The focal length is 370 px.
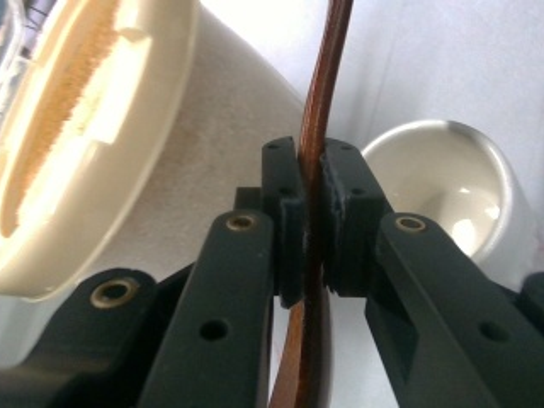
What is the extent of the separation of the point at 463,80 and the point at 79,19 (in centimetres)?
23.1

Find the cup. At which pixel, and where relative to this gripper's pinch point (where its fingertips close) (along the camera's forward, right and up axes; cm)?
(446,192), offset (7.2, 7.9, 0.1)

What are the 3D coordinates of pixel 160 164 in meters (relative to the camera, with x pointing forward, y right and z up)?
(0.151, -0.045, 0.016)

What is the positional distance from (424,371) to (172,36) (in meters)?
0.135

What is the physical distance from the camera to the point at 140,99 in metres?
0.131

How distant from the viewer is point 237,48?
0.195 metres

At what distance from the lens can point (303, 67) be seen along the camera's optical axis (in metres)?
0.296

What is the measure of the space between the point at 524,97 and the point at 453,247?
0.153 metres

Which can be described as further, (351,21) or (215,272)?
(351,21)

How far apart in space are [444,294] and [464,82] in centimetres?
18.3

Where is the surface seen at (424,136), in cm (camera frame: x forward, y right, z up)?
(13.9, 5.8, 2.6)

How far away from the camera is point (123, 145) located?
0.130 metres

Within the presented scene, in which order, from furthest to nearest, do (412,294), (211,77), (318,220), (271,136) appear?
(271,136) → (211,77) → (318,220) → (412,294)

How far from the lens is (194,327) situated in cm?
5.5

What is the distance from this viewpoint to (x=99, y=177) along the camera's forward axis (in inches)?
5.13

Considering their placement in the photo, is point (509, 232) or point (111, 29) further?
point (111, 29)

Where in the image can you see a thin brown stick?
(315, 102)

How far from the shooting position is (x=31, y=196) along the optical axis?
8.30 inches

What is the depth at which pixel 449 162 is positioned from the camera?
0.153m
